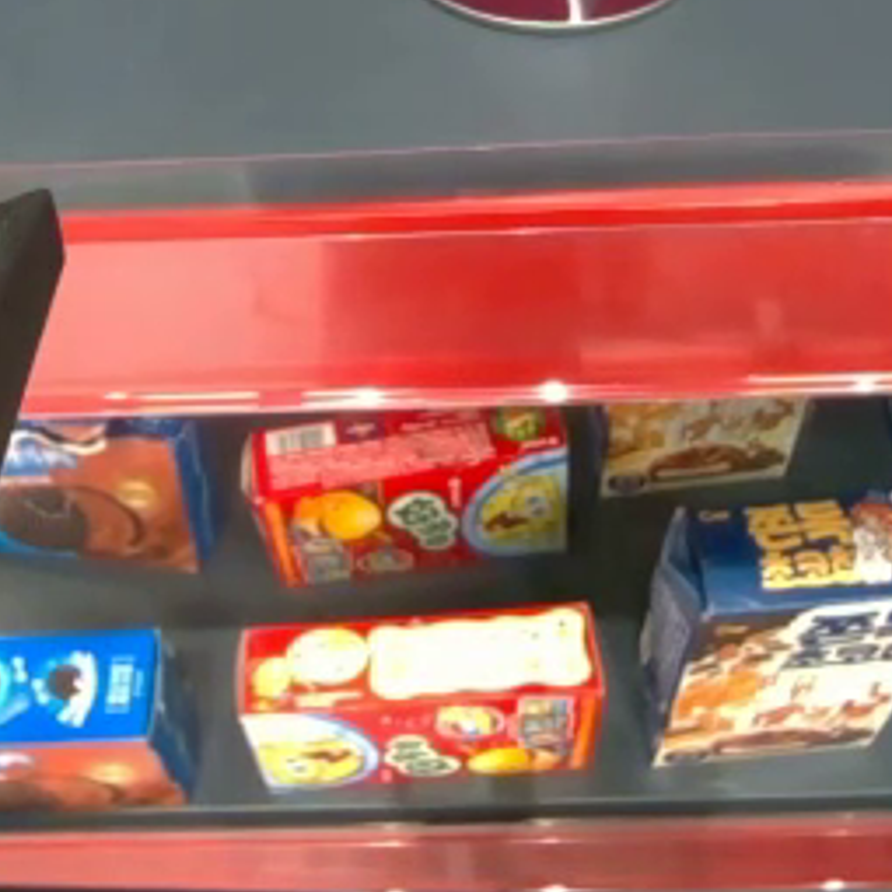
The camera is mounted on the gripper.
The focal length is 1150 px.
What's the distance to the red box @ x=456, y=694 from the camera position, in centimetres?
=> 44.9
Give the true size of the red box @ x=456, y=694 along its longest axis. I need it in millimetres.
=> 144
